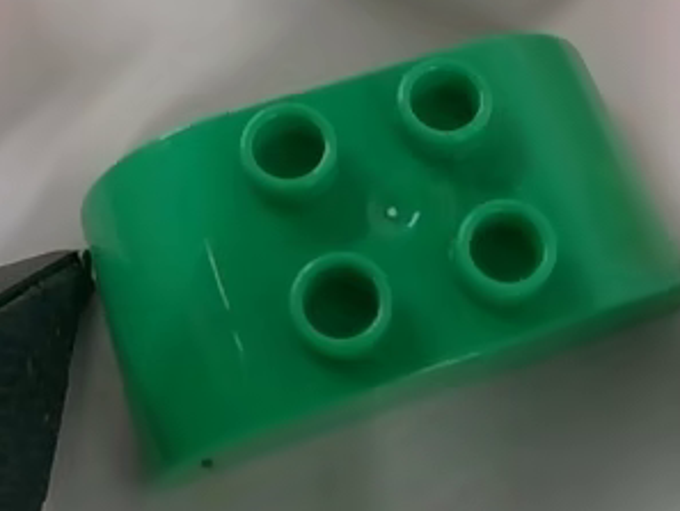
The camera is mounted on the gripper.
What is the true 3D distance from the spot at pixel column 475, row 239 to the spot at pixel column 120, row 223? 3.6 cm
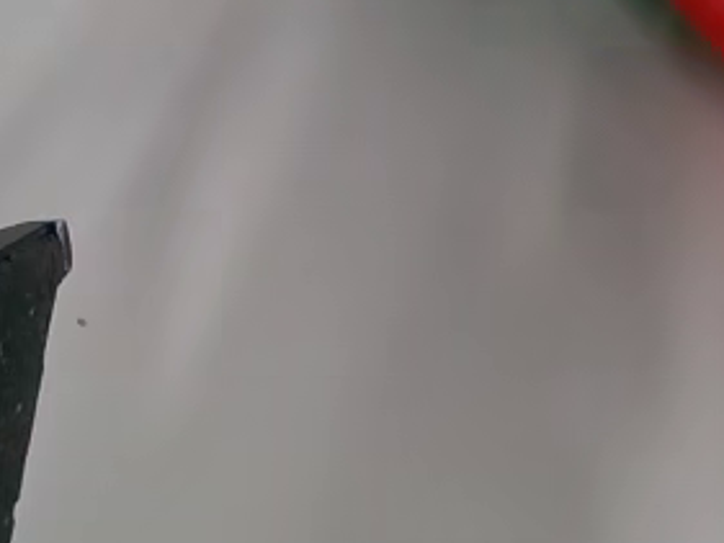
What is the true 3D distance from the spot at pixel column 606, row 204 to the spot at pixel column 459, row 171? 3.2 cm
